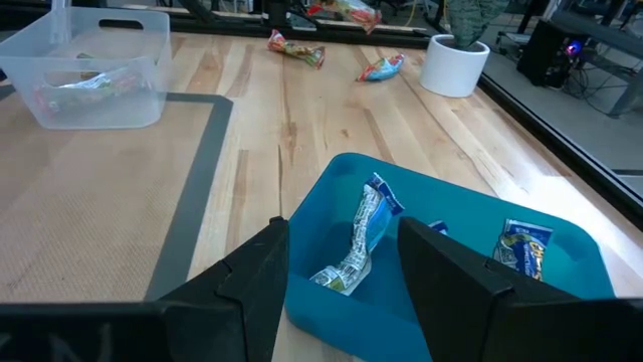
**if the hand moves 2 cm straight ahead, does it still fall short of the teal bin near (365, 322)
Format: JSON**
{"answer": true}

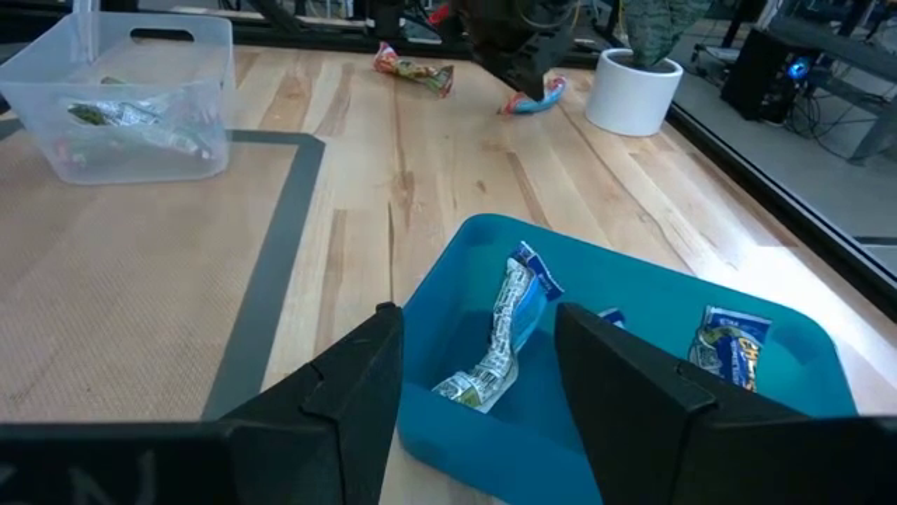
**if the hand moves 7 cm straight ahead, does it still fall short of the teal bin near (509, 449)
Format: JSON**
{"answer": false}

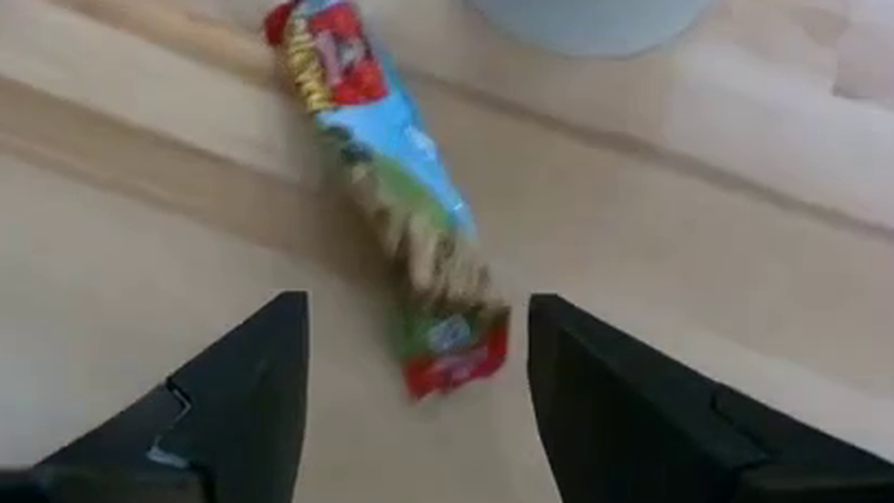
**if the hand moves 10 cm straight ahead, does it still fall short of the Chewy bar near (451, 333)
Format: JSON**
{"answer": false}

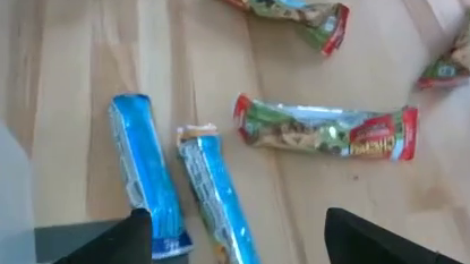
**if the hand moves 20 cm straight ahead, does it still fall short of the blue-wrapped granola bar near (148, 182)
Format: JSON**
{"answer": false}

